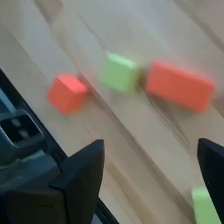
<question>What distance is the orange cube at column 66, row 93 from the camera at (centimeters)?</question>
<answer>roughly 21.7 cm</answer>
<question>What distance is the yellow-green cube at column 119, row 73 from the camera at (centimeters)?</question>
<answer>roughly 19.2 cm</answer>
<question>What distance is the orange bar at column 180, row 86 from the camera at (centimeters)?</question>
<answer>roughly 18.9 cm</answer>
<question>Gripper needs to face the yellow-green cube at column 119, row 73. What's the shift across and up/down (centimeters)?</question>
<answer>2.5 cm left, 2.3 cm up</answer>
<question>In the wrist camera, up or down from the end effector centerline, how far is the orange bar at column 180, row 86 (centimeters)?</question>
<answer>1.2 cm up</answer>
<question>Is the orange cube at column 66, row 93 located on the left relative to the gripper in this image?</question>
<answer>yes</answer>
